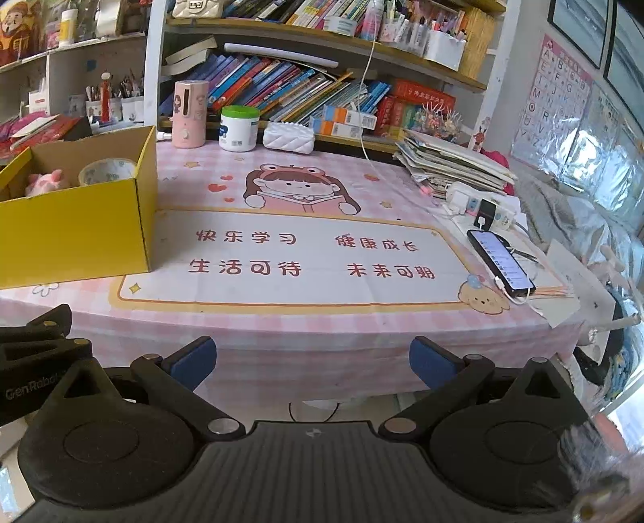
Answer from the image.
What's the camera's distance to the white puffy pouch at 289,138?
Roughly 66.3 cm.
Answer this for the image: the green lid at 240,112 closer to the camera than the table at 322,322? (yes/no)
No.
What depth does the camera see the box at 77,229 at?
Roughly 23.7 cm.
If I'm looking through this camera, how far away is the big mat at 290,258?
Roughly 38.2 cm.
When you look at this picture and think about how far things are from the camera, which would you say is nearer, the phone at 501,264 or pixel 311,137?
The phone at 501,264.
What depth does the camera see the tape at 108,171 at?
Roughly 31.4 cm.
